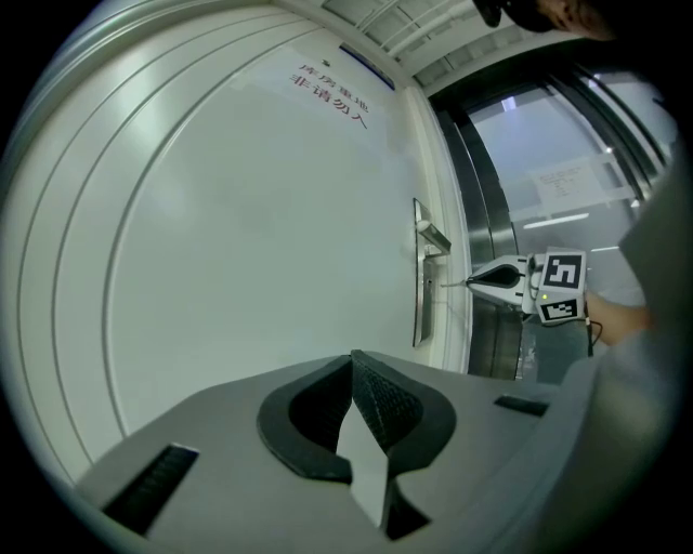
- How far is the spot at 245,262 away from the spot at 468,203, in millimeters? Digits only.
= 882
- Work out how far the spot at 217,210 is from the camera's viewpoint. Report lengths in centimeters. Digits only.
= 12.6
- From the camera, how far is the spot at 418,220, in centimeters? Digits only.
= 35.6
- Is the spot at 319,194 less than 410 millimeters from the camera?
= yes
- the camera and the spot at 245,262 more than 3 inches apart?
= yes
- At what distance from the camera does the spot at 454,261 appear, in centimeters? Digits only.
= 38.6
